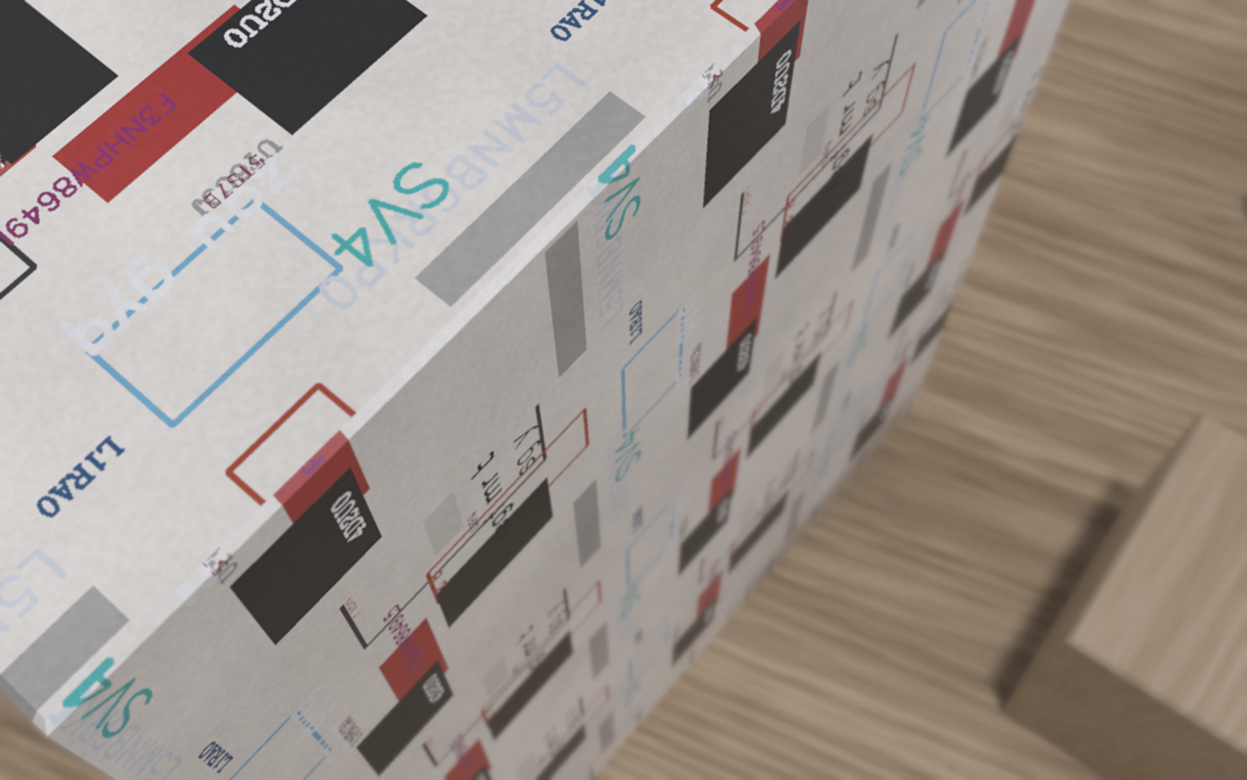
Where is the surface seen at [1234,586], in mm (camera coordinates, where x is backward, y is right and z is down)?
(-279, 111, 36)

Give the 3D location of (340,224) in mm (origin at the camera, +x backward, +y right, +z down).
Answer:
(-128, -23, -14)

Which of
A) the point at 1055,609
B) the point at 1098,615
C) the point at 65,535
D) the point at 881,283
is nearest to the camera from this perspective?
the point at 65,535

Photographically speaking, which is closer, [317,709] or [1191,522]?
[317,709]

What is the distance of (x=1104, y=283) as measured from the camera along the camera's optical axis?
1.208ft

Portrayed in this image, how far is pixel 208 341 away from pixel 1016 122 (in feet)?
0.536

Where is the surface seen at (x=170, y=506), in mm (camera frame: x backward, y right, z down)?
(-117, -34, 9)

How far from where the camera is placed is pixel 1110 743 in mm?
302

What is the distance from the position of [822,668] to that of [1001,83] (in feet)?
0.488

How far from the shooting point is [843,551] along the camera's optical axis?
0.340 metres

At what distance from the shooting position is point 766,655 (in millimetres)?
331

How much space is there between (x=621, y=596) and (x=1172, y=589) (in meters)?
0.110

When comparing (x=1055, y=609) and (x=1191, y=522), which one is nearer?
(x=1191, y=522)

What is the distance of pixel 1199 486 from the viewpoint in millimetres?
288

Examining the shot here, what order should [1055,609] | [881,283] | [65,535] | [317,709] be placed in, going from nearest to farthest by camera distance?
[65,535] < [317,709] < [881,283] < [1055,609]

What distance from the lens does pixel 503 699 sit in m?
0.214

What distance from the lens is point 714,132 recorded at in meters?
0.143

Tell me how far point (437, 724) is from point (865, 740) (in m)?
0.151

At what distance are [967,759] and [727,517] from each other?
9.8cm

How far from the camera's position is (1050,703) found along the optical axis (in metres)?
0.304

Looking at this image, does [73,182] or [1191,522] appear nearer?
[73,182]

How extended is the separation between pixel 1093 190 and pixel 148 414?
0.999ft

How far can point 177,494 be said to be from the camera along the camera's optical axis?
118mm
